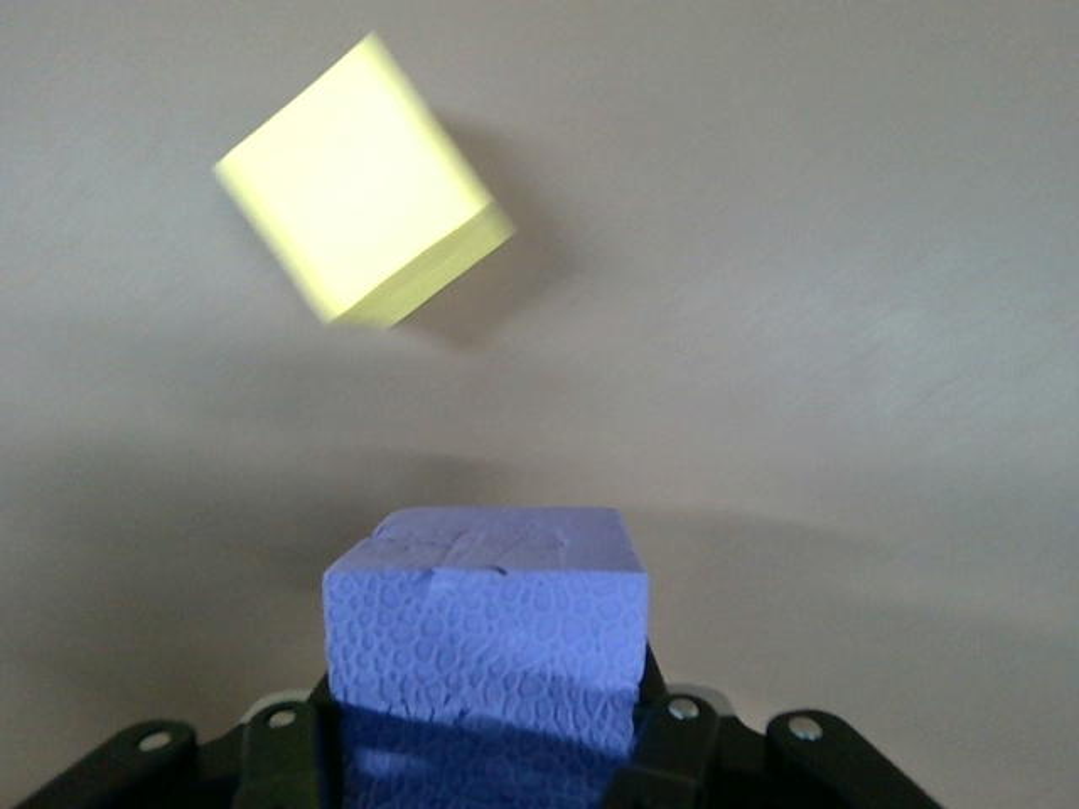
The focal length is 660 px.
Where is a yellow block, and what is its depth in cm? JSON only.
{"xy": [358, 189], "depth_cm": 19.7}
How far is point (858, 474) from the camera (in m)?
0.249
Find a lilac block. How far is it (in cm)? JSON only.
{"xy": [484, 627], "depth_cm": 11.2}
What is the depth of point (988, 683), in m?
0.251
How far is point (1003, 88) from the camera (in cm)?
23.3
